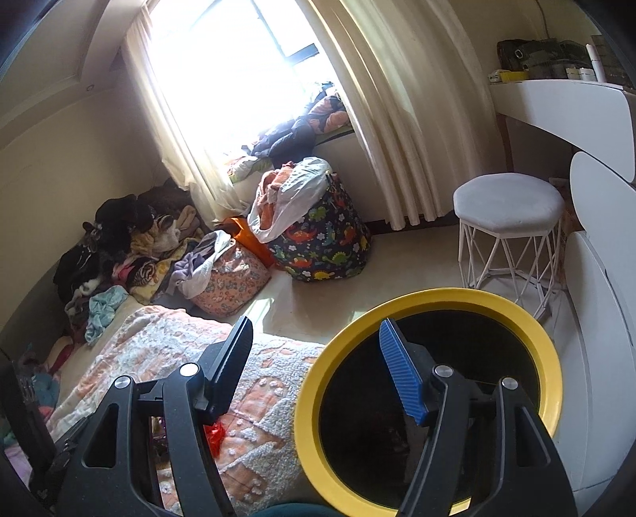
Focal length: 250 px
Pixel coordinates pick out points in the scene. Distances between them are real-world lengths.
Distance, the spot at [377, 179] to the spot at [233, 286]?
100.7 cm
Depth reading at the spot at [377, 179]?
107.9 cm
hey which is further back, the spot at [233, 286] or the spot at [290, 344]
The spot at [233, 286]
depth of the spot at [446, 209] relative to the spot at [464, 385], how much more
103.4 cm
